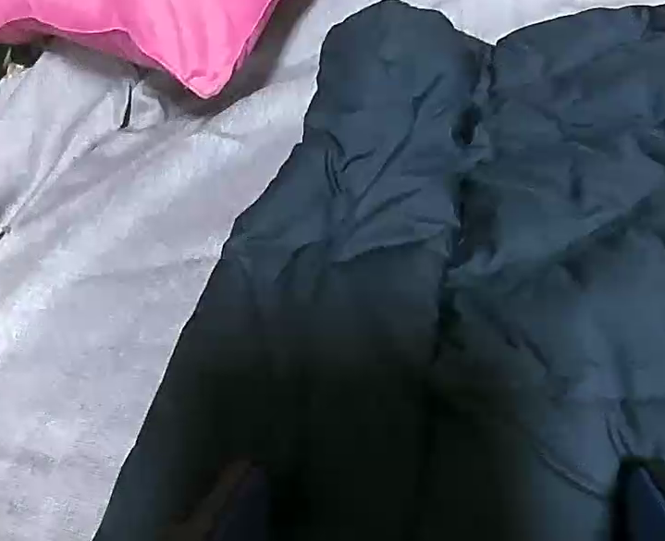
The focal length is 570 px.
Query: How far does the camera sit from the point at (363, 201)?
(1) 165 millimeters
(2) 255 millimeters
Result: (1) 165 millimeters
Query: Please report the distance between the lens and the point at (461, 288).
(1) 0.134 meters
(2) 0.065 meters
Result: (1) 0.134 meters
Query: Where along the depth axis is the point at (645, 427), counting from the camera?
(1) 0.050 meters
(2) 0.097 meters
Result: (2) 0.097 meters
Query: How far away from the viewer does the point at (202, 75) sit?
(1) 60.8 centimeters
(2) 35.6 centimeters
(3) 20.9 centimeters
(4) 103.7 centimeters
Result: (2) 35.6 centimeters
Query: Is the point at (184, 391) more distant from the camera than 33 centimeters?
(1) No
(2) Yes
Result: (1) No
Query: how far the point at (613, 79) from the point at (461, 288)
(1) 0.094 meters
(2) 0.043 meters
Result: (1) 0.094 meters
